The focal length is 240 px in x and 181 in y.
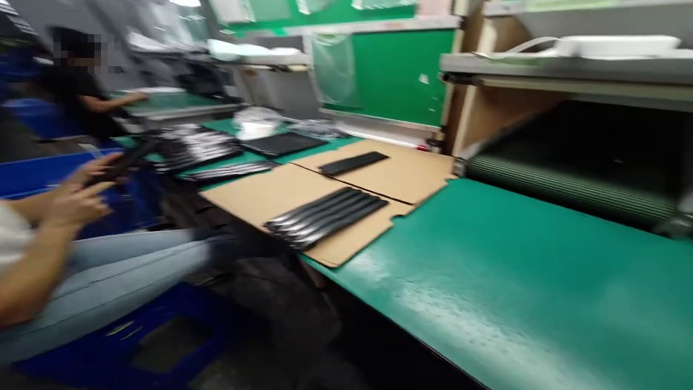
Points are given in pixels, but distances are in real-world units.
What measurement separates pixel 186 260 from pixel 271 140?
2.718ft

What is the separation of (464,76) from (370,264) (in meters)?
0.537

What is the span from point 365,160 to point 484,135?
389 mm

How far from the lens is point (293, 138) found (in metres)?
1.371

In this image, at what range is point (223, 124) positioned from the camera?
1238 mm

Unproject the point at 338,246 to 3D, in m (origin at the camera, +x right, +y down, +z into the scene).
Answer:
(-0.013, 0.127, 0.442)

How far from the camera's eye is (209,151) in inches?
40.32

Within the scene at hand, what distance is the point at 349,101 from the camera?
943mm

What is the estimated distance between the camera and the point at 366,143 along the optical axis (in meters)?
0.933

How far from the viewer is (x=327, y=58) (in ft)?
2.880

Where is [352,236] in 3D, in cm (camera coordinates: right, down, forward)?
(1.3, 10.6, 46.2)

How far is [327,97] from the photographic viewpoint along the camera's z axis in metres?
1.015

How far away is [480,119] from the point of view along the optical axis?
634 millimetres

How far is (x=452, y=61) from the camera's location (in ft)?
1.527

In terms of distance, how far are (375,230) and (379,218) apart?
4.4cm

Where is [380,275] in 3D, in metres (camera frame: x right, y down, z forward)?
(0.056, 0.176, 0.381)
